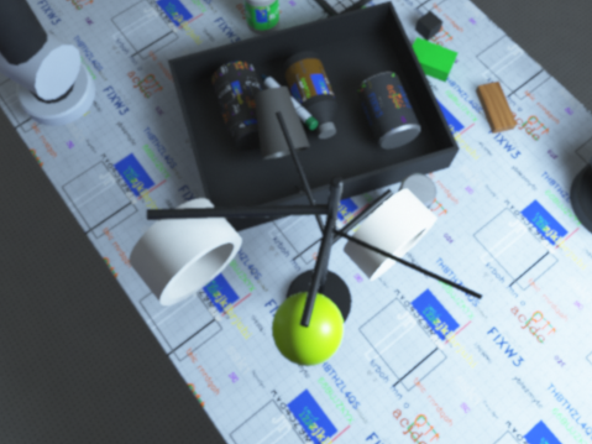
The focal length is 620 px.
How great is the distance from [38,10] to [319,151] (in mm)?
601

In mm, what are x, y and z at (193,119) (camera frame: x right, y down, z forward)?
(-178, -179, 1063)

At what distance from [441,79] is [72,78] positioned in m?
0.632

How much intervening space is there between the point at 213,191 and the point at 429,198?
357 millimetres

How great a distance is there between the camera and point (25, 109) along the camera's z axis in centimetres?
103.8

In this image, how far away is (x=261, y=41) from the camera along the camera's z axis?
1038 mm

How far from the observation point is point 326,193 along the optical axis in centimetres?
96.4

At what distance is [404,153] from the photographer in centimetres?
104.1

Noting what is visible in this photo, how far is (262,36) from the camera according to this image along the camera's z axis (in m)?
1.031

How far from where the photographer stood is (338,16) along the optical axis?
41.07 inches

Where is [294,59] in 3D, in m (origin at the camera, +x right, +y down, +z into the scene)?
(-0.002, -0.274, 1.027)

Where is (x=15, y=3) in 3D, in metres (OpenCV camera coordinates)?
(-0.382, -0.299, 0.824)

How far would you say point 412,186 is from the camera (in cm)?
88.3

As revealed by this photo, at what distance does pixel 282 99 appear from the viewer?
93.5cm

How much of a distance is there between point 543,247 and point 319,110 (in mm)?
420

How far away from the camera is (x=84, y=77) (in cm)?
105.4
